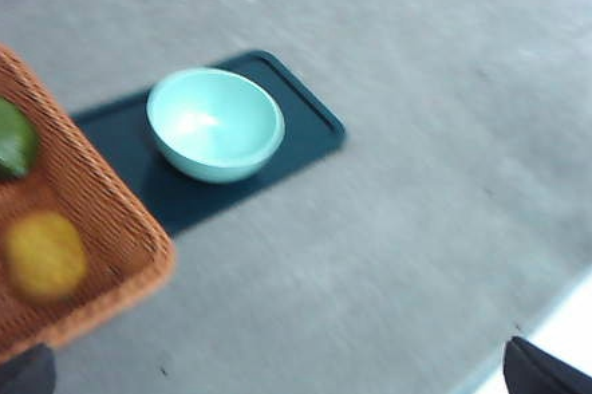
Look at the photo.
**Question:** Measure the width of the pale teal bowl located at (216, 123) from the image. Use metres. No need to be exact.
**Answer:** 0.12 metres.

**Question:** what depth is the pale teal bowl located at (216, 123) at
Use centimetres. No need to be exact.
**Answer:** 60 centimetres.

